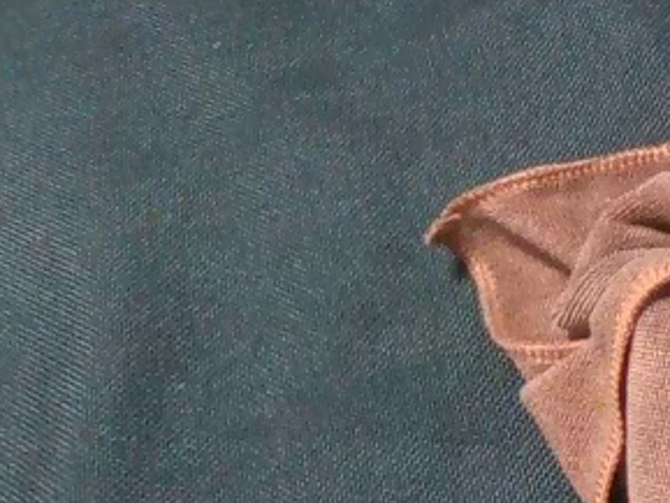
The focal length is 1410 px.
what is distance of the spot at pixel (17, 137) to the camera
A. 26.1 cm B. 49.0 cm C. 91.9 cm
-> B
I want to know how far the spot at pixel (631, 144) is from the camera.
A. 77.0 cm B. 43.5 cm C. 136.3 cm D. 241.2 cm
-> B
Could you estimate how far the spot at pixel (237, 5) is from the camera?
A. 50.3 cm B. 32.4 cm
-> A
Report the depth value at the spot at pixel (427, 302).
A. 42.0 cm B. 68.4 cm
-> A
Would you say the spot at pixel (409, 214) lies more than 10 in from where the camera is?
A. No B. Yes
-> B
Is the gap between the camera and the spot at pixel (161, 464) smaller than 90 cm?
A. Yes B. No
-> A
